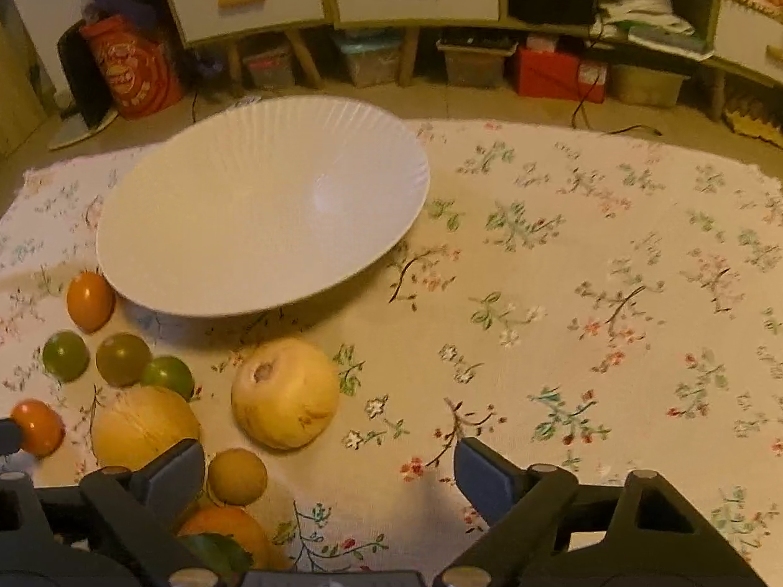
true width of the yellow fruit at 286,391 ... 2 in
